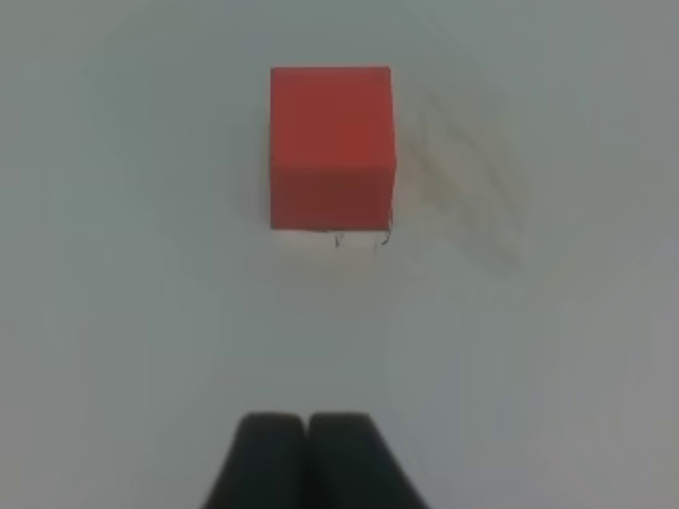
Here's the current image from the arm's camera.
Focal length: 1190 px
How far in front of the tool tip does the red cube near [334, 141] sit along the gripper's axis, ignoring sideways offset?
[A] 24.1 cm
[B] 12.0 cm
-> [A]
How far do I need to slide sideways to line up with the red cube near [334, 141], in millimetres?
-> 13 mm to the right.
